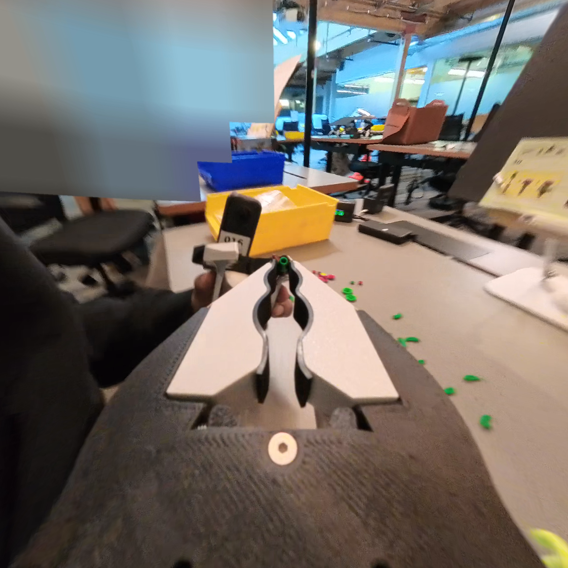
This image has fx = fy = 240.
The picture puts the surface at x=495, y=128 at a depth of 39.7 centimeters.
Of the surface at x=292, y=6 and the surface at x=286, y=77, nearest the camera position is the surface at x=286, y=77.
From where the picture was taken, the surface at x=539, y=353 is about 31.5 centimeters away.
